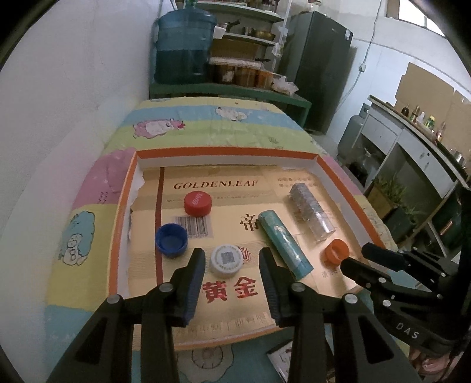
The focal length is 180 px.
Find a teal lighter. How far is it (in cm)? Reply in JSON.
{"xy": [284, 243], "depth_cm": 17.4}
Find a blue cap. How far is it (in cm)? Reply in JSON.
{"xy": [171, 239], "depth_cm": 16.2}
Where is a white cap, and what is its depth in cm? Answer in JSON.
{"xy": [226, 259], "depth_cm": 15.3}
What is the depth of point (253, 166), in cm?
27.8
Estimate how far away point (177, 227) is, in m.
0.162
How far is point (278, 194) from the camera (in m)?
0.241
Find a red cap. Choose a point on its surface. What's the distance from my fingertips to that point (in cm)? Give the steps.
Where the fingertips would meet: at (233, 252), depth ≈ 13.1 cm
Red cap: at (197, 203), depth ≈ 18.5 cm
Forward = object depth - fingertip depth = 18.5 - 13.1 = 5.4 cm
Right of the fingertips ≈ -3.6 cm
Down from the fingertips ≈ -3.7 cm
Distance = sqrt(forward^2 + right^2 + down^2) = sqrt(5.4^2 + (-3.6)^2 + (-3.7)^2) = 7.5 cm
